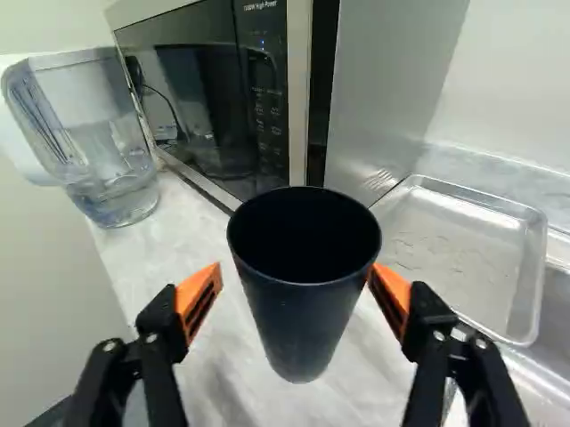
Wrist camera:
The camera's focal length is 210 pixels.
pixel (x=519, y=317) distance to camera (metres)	0.220
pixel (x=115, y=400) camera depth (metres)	0.079
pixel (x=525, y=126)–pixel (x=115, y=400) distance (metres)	0.608
